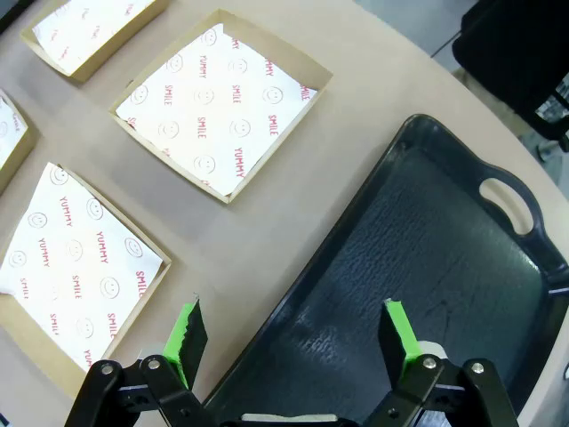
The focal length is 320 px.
[request] From the camera's point of view, which is nearer: the spot at pixel (x=82, y=365) or the spot at pixel (x=357, y=124)?
[reply] the spot at pixel (x=82, y=365)
[request] Figure out whether the spot at pixel (x=285, y=305) or the spot at pixel (x=510, y=334) is nearer the camera.
[reply] the spot at pixel (x=285, y=305)
[request] Looking at this photo, what's the depth of the spot at pixel (x=262, y=80)?
[reply] 27.7 cm
[request] How far is the spot at pixel (x=460, y=281) from me, looking through this camera?
[reply] 26.6 cm
[request] How far from the spot at pixel (x=285, y=305) is the spot at pixel (x=460, y=281)?
[reply] 16.7 cm
[request] How far back from the lens is the spot at pixel (x=340, y=353)?
[reply] 24.1 cm
